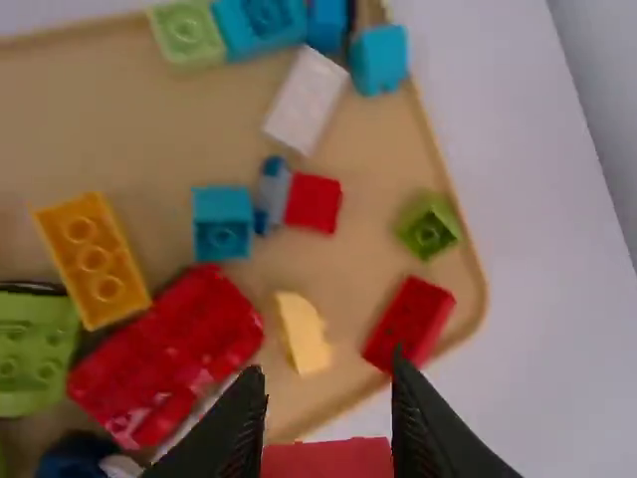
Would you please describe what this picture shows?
A slightly blurry view from above shows colourful toy blocks in a tan tray on a pale surface, with dark gripper fingers and a red object at the bottom edge.
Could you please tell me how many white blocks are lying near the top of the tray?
There is one white block near the top of the tray.
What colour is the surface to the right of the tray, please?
The surface is a pale greyish white.
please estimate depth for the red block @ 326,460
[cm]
8.6
